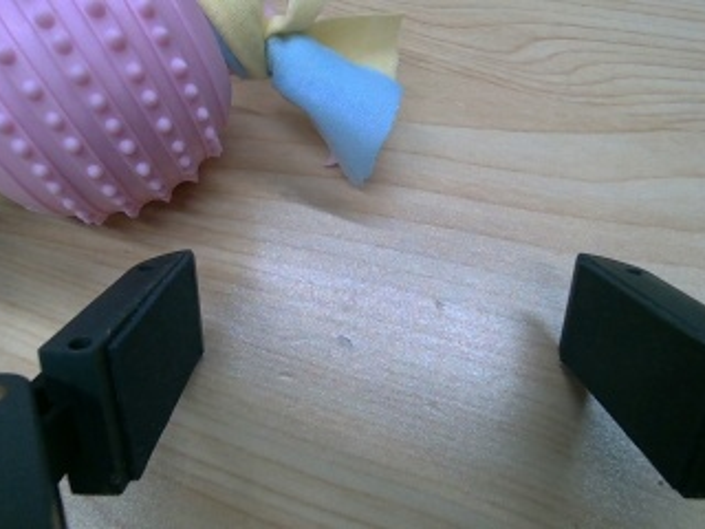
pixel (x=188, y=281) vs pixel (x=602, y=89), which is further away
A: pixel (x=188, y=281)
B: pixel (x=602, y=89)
B
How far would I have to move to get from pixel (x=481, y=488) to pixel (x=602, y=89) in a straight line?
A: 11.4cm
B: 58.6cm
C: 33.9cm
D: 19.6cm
A
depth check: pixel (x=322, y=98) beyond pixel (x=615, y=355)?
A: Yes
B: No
A
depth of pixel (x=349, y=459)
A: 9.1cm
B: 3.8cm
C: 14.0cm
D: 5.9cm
A
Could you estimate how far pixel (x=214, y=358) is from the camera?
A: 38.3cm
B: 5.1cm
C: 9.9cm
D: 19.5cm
C
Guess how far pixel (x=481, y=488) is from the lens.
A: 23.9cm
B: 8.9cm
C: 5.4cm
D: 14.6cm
B
